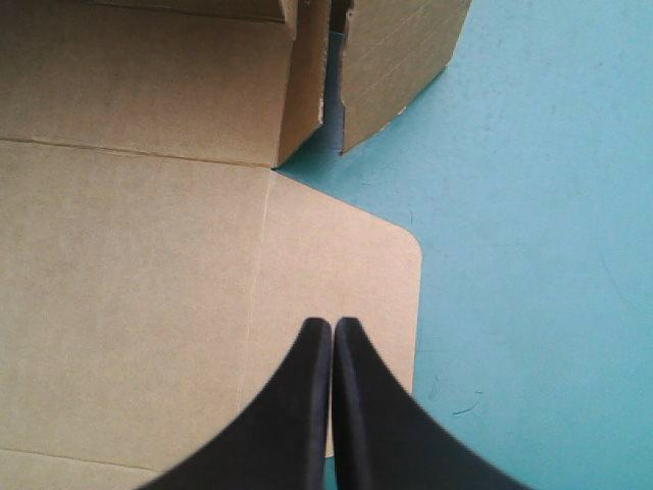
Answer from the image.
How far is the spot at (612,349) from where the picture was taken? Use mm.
Approximately 292 millimeters
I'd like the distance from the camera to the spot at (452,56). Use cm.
Approximately 32.4 centimeters
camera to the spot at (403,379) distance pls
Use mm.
Approximately 292 millimeters
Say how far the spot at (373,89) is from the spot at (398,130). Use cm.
Approximately 6.9 centimeters
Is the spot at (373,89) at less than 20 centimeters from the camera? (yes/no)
No
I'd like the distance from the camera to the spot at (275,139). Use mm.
Approximately 315 millimeters
